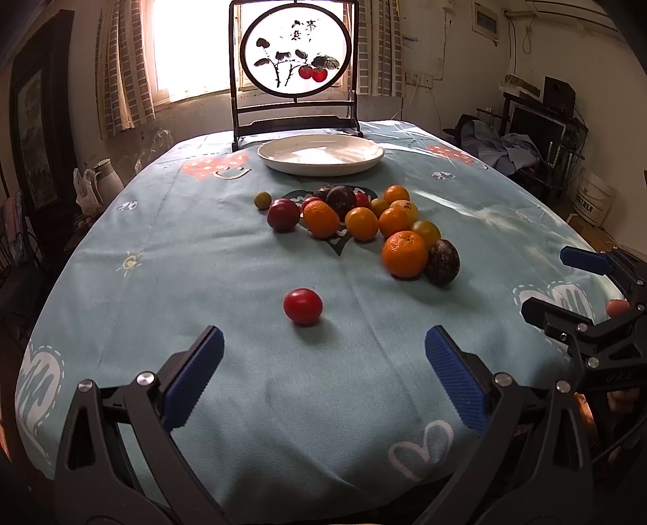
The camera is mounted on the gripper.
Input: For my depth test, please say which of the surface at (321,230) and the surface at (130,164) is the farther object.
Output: The surface at (130,164).
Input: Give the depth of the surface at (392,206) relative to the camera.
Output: 27.8 centimetres.
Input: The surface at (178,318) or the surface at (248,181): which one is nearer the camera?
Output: The surface at (178,318).
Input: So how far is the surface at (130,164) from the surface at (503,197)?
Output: 163.5 centimetres.
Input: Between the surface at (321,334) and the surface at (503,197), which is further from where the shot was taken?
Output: The surface at (503,197).
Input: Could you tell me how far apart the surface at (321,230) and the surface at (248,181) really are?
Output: 22.1 centimetres.
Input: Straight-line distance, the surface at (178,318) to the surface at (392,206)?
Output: 25.6 centimetres.
